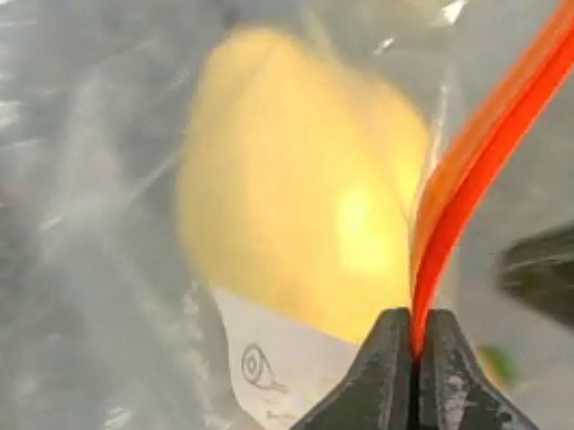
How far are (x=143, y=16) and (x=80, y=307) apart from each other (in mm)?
110

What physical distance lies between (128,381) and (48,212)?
0.218 feet

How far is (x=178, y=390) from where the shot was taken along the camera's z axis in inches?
12.68

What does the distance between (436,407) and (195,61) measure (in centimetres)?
25.5

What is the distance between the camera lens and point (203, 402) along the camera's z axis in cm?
32.5

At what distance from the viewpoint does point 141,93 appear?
0.33m

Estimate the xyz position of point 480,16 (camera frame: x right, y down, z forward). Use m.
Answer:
(0.087, -0.090, 0.373)

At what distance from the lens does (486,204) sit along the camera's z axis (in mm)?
368

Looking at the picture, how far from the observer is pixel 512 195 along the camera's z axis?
1.223 feet

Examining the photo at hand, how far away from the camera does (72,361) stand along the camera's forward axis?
0.31 metres

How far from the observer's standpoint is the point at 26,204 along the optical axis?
0.31m

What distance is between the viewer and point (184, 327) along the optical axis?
32.5 cm

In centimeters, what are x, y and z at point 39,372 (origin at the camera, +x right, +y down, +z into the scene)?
(-8.4, 5.5, 30.9)

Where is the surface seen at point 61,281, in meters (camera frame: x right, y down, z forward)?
(-0.078, 0.024, 0.314)

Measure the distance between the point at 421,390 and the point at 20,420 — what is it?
0.23 m

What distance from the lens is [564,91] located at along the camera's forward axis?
386 mm
